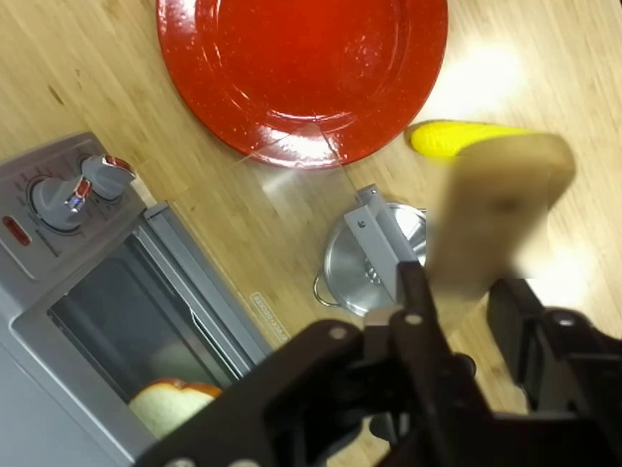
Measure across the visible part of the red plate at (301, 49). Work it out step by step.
Actual span ~ 24.5 cm
Edge pixels: (169, 70), (438, 70)
Span in pixels = 438 - 169 = 269 px
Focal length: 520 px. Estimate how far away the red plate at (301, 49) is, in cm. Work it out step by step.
Distance = focal length * actual span / span in pixels = 520 * 24.5 / 269 = 47.4 cm
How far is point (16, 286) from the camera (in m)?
0.295
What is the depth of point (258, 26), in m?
0.484
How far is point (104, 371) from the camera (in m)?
0.477
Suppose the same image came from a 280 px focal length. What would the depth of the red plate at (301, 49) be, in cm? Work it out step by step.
Distance = focal length * actual span / span in pixels = 280 * 24.5 / 269 = 25.5 cm
